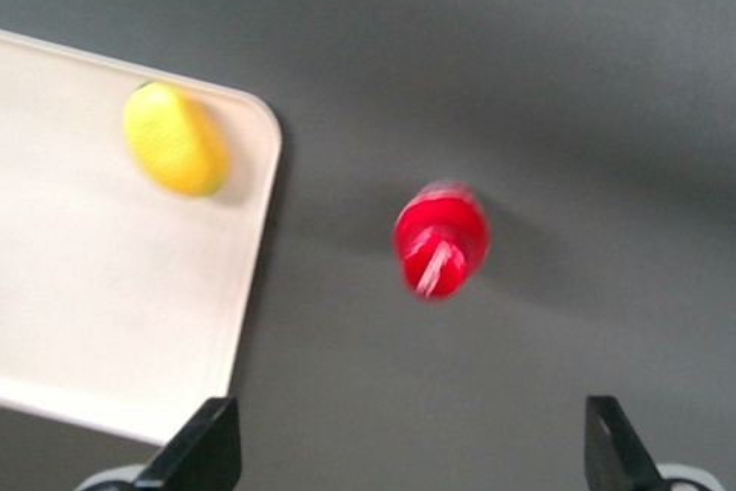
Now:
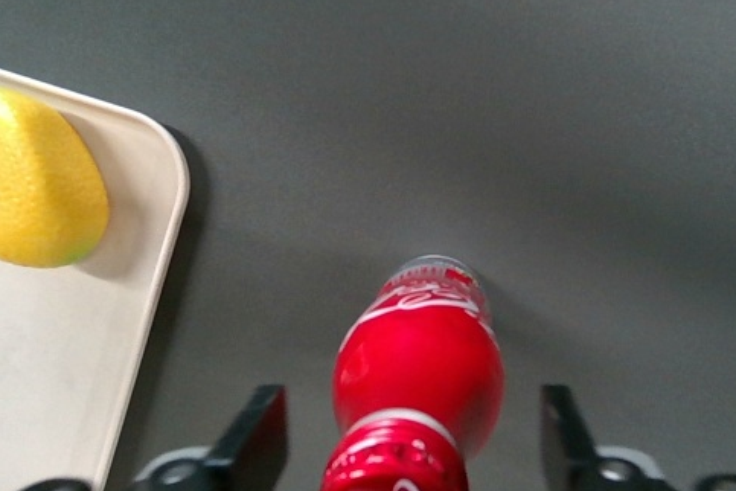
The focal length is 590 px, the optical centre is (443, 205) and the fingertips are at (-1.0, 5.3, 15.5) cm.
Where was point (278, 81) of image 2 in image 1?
[334, 67]
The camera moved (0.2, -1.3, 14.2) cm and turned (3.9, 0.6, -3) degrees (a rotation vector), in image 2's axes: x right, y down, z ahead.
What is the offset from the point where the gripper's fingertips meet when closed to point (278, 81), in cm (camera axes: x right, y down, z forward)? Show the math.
In image 1: (334, 67)
Lens distortion: small
Corrected for the turn = (334, 67) rotated by (-3.9, -0.6, 3) degrees = (335, 103)
Shift in x = 335 - 278 = 57 px
Pixels from centre = 335 - 443 = -108 px
Depth = (focal length · move right - pixels from centre · move ahead) / shift = (590 · 0.2 - (-108) · 14.2) / 57 = (118 - (-1533.6)) / 57 = 1651.6 / 57 = 29.0 cm
Right of the camera = (x - centre x) · depth / focal length = (278 - 443) · 29.0 / 590 = -8.1 cm
Down from the camera = (y - centre y) · depth / focal length = (81 - 205) · 29.0 / 590 = -6.1 cm
Offset = (right, down, depth) - fingertips = (-8.1, -6.1, 29.0) - (-1.0, 5.3, 15.5) = (-7.1, -11.4, 13.5) cm
Between the fingers? no
